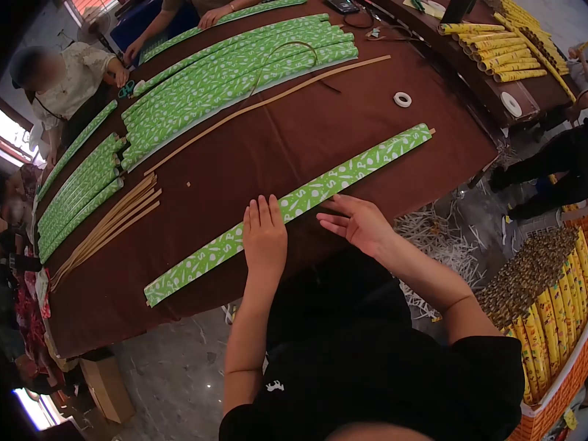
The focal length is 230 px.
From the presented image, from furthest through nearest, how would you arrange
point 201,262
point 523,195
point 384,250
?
point 523,195, point 201,262, point 384,250

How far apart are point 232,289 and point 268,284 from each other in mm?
116

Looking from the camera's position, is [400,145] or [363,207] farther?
[400,145]

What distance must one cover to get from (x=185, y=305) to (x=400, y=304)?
1.650ft

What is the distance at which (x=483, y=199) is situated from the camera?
106.8 cm

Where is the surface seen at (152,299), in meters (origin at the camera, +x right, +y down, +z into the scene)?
(-0.299, 0.162, 0.382)

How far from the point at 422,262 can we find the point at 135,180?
0.659 metres

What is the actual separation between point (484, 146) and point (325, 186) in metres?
0.451

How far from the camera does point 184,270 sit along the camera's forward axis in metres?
0.385

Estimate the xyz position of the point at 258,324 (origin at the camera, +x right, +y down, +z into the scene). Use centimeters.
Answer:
(-6.2, 17.3, 34.6)

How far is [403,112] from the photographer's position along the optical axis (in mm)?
437

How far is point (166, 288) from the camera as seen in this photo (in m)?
0.380

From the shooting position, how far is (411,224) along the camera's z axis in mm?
1098

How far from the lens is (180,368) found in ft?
3.632

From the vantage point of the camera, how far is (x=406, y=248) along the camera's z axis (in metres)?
0.310

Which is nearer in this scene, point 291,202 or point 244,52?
point 291,202

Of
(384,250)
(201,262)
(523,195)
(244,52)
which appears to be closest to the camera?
(384,250)

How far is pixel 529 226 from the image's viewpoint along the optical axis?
3.062 feet

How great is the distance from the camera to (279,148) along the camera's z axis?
0.447 metres

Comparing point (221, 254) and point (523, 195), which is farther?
point (523, 195)

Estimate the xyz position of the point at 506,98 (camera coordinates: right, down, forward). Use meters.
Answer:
(0.562, -0.339, 0.329)

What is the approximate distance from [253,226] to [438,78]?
2.082 ft

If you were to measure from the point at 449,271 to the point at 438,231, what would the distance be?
94.6 cm
